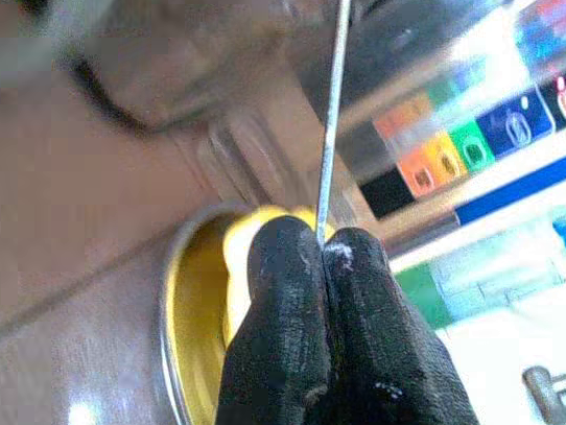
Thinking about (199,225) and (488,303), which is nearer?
(199,225)

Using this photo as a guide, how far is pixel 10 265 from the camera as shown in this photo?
0.135 m

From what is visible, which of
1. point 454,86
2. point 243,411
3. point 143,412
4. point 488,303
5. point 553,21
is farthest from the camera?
point 488,303

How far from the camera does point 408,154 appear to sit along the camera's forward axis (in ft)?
0.956

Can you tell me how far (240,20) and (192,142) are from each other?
9.9cm

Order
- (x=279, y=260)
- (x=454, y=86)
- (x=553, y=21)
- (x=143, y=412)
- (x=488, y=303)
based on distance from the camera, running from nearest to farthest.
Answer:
1. (x=279, y=260)
2. (x=143, y=412)
3. (x=553, y=21)
4. (x=454, y=86)
5. (x=488, y=303)

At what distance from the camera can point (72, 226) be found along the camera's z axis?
0.161 metres

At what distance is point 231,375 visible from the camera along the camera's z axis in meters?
0.062

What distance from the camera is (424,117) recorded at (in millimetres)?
282

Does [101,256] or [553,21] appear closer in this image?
[101,256]

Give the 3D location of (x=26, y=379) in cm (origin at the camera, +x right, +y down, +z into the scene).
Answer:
(-7.7, 5.0, 12.4)

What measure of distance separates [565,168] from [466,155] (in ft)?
0.205

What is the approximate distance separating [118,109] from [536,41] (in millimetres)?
220

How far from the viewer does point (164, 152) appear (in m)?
0.232

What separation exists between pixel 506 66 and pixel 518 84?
0.074ft

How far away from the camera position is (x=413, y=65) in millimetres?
252

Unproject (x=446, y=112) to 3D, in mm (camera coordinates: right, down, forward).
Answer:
(109, -67, 278)

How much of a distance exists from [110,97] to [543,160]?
264 mm

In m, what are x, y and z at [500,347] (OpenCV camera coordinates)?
(0.262, 0.162, 0.493)

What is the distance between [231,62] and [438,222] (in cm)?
19.1

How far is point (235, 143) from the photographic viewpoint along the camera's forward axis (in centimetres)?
26.8

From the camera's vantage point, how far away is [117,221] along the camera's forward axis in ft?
0.595

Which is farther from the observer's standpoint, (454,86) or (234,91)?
(454,86)
